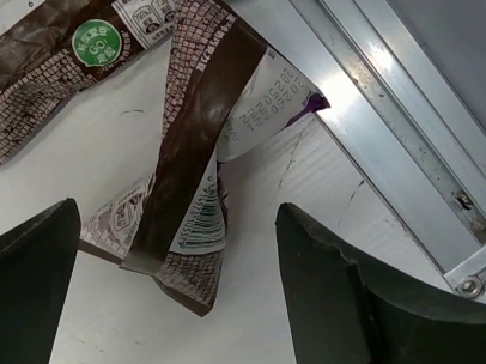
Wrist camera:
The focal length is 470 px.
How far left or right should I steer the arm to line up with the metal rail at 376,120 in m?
0.078 right
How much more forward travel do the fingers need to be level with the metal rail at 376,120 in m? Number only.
0.050
